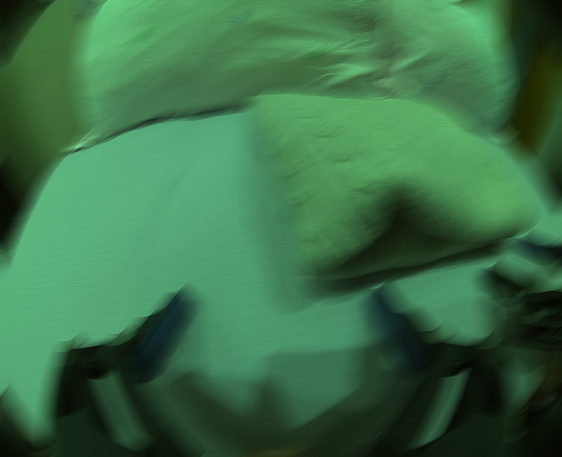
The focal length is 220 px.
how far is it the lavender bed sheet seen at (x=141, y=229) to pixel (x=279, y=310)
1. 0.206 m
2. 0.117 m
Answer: 2
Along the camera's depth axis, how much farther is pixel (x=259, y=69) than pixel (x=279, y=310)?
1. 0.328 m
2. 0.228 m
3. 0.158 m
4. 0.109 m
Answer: 4
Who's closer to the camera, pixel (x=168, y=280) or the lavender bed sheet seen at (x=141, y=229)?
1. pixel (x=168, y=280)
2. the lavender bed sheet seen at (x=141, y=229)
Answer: 1
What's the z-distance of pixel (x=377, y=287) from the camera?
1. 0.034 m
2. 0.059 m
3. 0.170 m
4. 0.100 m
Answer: 4
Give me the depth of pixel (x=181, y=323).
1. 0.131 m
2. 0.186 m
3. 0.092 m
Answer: 3
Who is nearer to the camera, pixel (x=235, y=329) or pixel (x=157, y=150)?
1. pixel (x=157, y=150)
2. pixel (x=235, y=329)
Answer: 2
